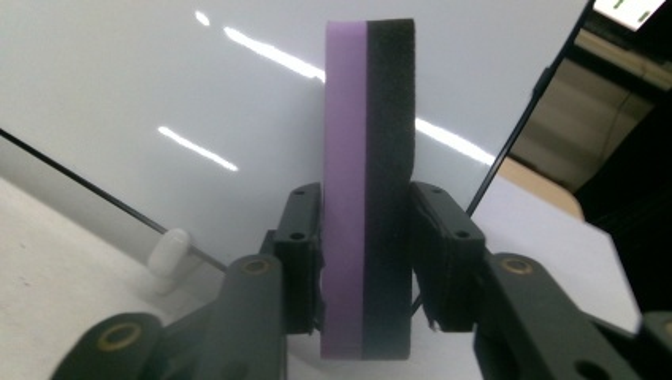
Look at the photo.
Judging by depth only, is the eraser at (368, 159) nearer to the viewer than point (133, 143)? Yes.
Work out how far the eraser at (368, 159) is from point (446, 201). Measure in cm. 2.4 centimeters.
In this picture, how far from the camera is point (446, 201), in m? 0.090 meters.
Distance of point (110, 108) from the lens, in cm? 15.7 centimeters.
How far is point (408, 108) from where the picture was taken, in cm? 9.5 centimeters.
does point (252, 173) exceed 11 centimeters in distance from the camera Yes.
